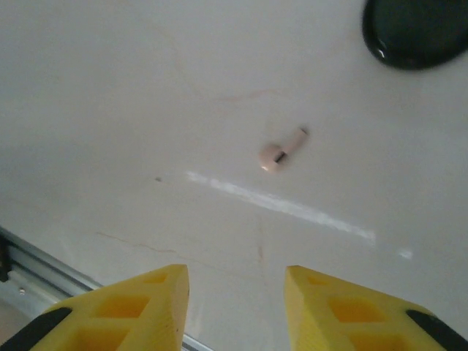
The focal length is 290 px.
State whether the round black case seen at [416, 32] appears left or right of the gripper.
right
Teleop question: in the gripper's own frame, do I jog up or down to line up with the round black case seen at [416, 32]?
up
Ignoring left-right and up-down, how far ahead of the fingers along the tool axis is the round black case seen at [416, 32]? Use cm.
roughly 6.3 cm
